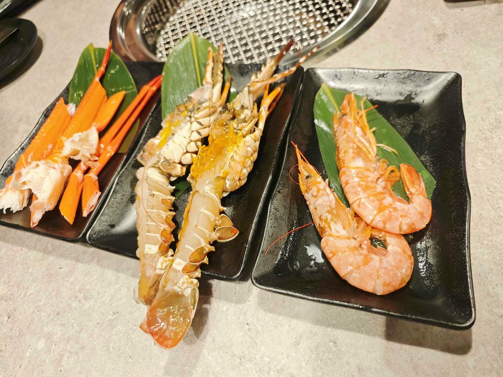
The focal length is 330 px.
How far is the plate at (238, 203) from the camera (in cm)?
30.9
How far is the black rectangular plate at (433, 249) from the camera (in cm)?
27.1
